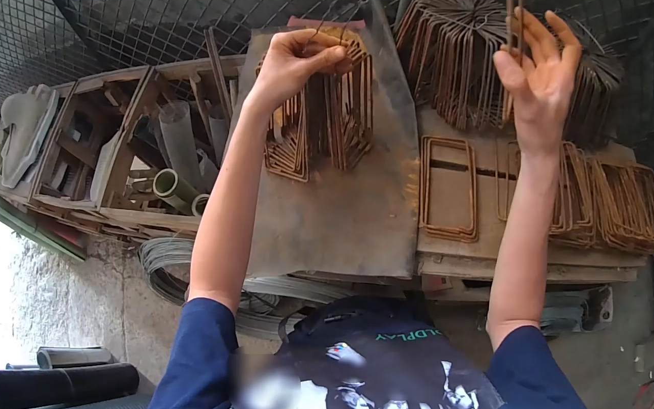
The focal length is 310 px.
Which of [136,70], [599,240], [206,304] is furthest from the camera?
[136,70]

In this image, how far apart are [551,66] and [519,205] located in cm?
15.3

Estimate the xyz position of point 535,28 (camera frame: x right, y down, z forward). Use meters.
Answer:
(0.211, -0.178, 0.227)

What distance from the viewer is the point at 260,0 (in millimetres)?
834

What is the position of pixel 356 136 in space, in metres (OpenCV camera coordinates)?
(0.055, -0.130, 0.584)

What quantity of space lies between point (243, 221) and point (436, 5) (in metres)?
0.500

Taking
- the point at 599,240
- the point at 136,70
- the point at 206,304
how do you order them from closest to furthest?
the point at 206,304
the point at 599,240
the point at 136,70

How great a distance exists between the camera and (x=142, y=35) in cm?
99.2

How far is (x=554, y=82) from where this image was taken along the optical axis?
0.698ft

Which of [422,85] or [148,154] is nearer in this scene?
[422,85]

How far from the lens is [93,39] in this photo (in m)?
0.947

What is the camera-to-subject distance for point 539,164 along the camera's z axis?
9.68 inches

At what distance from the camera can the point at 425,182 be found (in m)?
0.540

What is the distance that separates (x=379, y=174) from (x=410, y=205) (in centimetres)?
7.7

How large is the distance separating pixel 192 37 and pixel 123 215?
72.4 centimetres

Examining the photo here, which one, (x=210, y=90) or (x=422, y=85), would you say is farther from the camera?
(x=210, y=90)

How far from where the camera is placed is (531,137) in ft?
0.764

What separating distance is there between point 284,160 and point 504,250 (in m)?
0.396

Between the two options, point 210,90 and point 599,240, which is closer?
point 599,240

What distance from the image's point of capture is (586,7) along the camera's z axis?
0.530 meters

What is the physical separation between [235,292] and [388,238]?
0.261 m

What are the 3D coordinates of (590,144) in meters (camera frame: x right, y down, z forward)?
(0.656, -0.147, 0.563)

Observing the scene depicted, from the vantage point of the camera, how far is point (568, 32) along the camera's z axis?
19.3 centimetres
